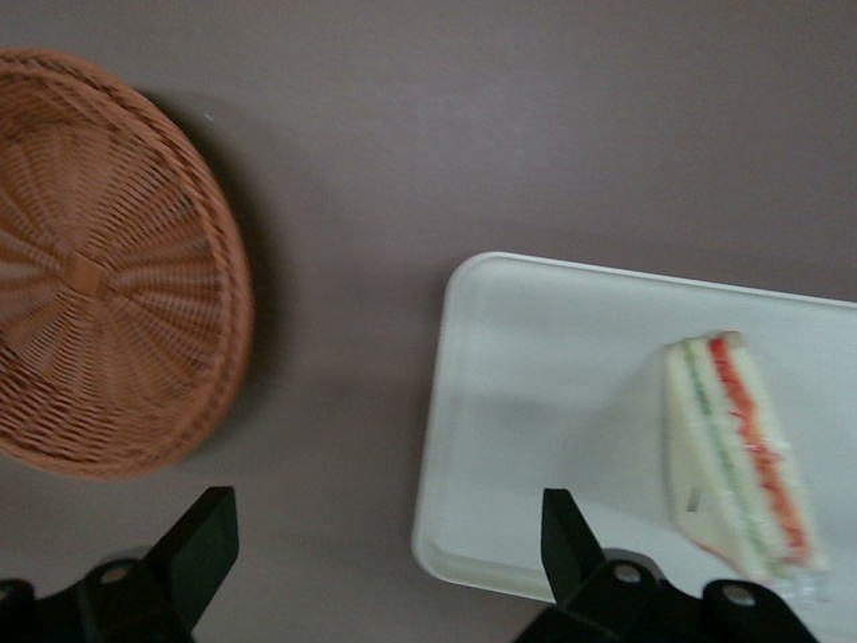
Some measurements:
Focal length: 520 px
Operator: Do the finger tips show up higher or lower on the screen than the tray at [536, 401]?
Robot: lower
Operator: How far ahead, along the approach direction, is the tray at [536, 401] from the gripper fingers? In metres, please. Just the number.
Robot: 0.211
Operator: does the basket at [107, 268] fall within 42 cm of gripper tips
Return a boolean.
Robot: true
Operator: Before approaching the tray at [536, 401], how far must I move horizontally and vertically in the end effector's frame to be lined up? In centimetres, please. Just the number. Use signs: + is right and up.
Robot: [+8.9, -3.6]
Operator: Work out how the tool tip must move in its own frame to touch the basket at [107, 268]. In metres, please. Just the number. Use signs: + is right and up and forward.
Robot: [-0.229, +0.059, +0.237]
